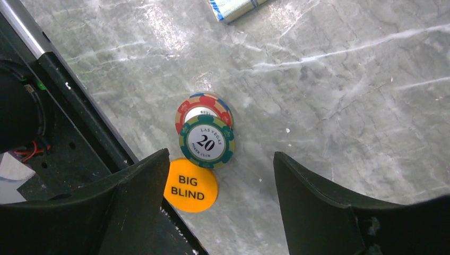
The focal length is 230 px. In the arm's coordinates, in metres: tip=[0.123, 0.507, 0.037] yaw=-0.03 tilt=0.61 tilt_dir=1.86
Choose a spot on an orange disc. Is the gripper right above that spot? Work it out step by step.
Orange disc: at (191, 190)
Spot straight below the gripper: (224, 149)
Error right in the image: about -0.030 m
Error up in the image: about -0.043 m
Image right, in the arm's axes = (cos(yaw), sin(yaw)) = (cos(-0.03), sin(-0.03)) = (1.000, -0.030)
Image up, in the arm's axes = (-sin(yaw), cos(yaw)) = (0.030, 1.000)
Move = error right * image right + error up * image up = -0.030 * (1.000, -0.030) + (-0.043) * (0.030, 1.000) = (-0.031, -0.042) m
Goal = tip + move = (0.123, 0.507) + (-0.031, -0.042) = (0.092, 0.465) m
Distance to move = sqrt((-0.031)^2 + (-0.042)^2) = 0.052 m
Lined up (within 0.02 m)? 0.052 >= 0.02, so no
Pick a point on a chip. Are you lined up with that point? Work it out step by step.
Chip: at (207, 141)
Spot straight below the gripper: (224, 149)
Error right in the image: about -0.012 m
Error up in the image: about 0.005 m
Image right, in the arm's axes = (cos(yaw), sin(yaw)) = (cos(-0.03), sin(-0.03)) = (1.000, -0.030)
Image up, in the arm's axes = (-sin(yaw), cos(yaw)) = (0.030, 1.000)
Move = error right * image right + error up * image up = -0.012 * (1.000, -0.030) + 0.005 * (0.030, 1.000) = (-0.012, 0.005) m
Goal = tip + move = (0.123, 0.507) + (-0.012, 0.005) = (0.111, 0.512) m
Distance to move = sqrt((-0.012)^2 + 0.005^2) = 0.013 m
Lined up (within 0.02 m)? 0.013 < 0.02, so yes
